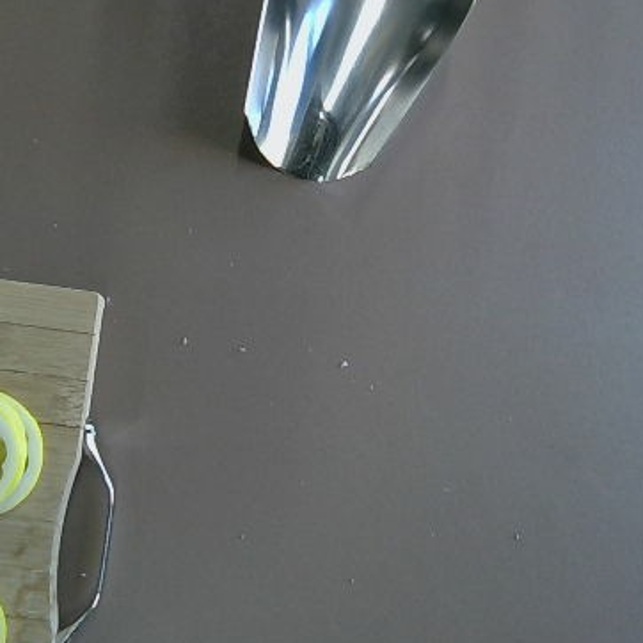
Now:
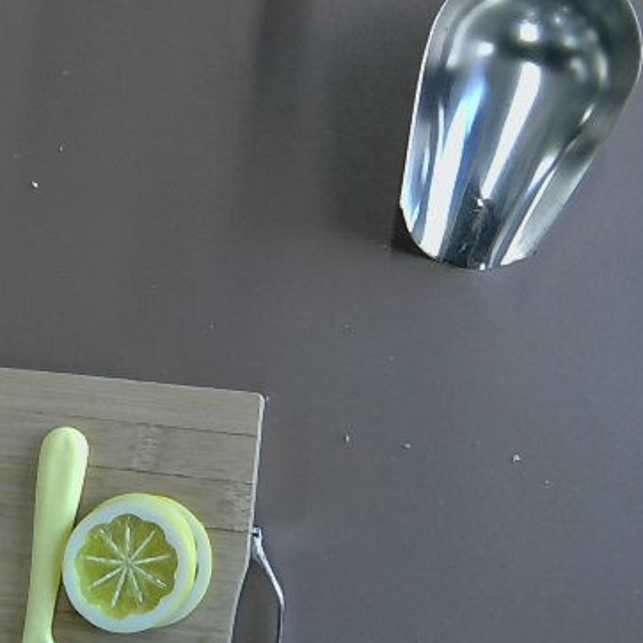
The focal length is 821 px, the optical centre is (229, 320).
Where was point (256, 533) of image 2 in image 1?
[89, 429]
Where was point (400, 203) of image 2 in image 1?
[245, 112]
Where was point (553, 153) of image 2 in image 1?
[393, 70]
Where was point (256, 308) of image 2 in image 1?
[101, 209]
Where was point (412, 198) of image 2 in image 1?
[257, 107]
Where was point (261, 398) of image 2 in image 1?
[101, 298]
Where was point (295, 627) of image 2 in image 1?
[125, 520]
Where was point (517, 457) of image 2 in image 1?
[346, 363]
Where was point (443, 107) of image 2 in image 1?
[290, 17]
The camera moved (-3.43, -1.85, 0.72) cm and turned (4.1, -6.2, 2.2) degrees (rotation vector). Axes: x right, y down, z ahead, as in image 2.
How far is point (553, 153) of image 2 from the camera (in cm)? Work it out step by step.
Match in image 1: (393, 70)
Lens distortion: small
Corrected for the turn = (393, 70) rotated by (-4.1, 6.2, -2.2) degrees = (475, 119)
Shift in x = 475 - 553 = -78 px
Pixels from centre = 475 - 229 = 246 px
Depth = (focal length · move right - pixels from centre · move ahead) / shift = (821 · (-3.43) - 246 · 0.72) / (-78) = (-2816.03 - 177.12) / (-78) = -2993.15 / (-78) = 38.4 cm
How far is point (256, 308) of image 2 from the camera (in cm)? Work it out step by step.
Match in image 1: (101, 209)
Lens distortion: small
Corrected for the turn = (101, 209) rotated by (-4.1, 6.2, -2.2) degrees = (188, 272)
Shift in x = 188 - 256 = -68 px
Pixels from centre = 188 - 229 = -41 px
Depth = (focal length · move right - pixels from centre · move ahead) / shift = (821 · (-3.43) - (-41) · 0.72) / (-68) = (-2816.03 - (-29.52)) / (-68) = -2786.51 / (-68) = 41.0 cm
